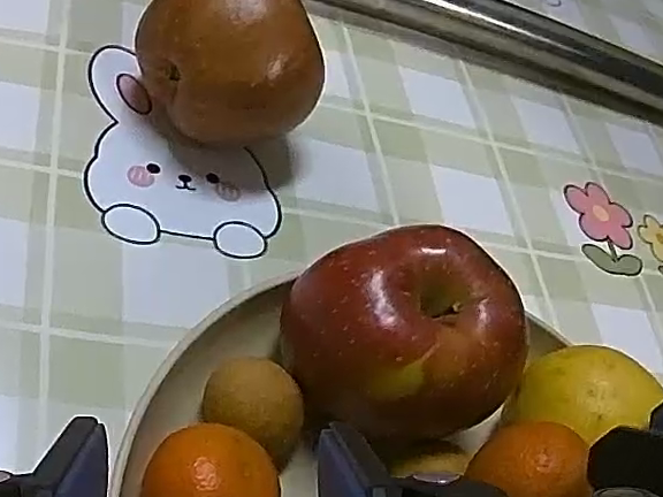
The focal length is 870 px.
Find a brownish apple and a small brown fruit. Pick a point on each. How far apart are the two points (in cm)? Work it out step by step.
Brownish apple: pixel (231, 56), depth ≈ 28.1 cm
Small brown fruit: pixel (251, 407), depth ≈ 22.4 cm
Offset across the image ≈ 10.4 cm
Depth offset = 28.1 − 22.4 = 5.7 cm
Straight-line distance = √(offset across the image² + depth offset²) = √(10.4² + 5.7²) = 11.9 cm
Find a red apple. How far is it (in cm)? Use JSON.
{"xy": [404, 333], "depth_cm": 21.7}
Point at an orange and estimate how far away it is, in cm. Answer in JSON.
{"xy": [211, 490], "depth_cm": 19.9}
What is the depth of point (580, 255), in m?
0.357
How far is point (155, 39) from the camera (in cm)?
28.9
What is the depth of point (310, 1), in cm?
40.3
